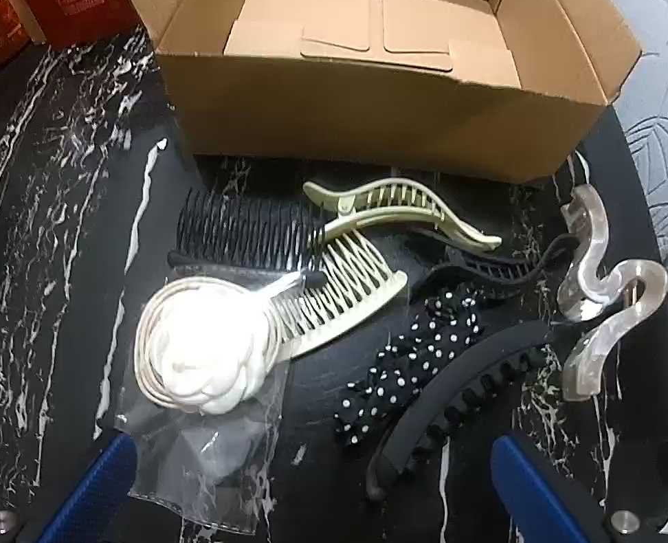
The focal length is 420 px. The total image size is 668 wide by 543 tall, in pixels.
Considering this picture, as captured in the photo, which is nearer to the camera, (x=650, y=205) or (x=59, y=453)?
(x=59, y=453)

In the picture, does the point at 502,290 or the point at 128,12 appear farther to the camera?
the point at 128,12

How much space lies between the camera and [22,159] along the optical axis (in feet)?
0.886

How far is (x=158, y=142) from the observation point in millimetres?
278

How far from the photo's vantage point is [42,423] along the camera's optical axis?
0.666 ft

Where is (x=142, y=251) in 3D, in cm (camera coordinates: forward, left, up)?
(24.7, 12.0, 1.4)

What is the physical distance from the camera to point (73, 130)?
281 mm

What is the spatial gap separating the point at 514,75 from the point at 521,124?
0.117 meters

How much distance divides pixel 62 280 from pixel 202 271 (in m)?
0.101

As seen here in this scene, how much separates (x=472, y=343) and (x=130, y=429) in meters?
0.194

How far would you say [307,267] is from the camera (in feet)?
0.781

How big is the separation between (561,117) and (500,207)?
3.33 inches

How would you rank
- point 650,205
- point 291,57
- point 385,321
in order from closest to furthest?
1. point 291,57
2. point 385,321
3. point 650,205

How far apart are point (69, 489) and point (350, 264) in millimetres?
186

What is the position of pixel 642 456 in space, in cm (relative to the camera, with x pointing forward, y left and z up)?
(21.3, -21.6, -12.1)

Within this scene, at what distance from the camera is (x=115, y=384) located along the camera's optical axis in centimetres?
21.6

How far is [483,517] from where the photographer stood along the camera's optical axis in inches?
7.99

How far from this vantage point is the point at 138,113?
11.34 inches

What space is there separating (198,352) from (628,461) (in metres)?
0.283

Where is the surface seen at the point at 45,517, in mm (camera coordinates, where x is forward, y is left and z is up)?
(58, 57, -47)

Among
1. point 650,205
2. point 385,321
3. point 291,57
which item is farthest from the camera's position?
point 650,205

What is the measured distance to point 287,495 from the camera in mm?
203

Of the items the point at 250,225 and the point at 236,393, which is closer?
the point at 236,393
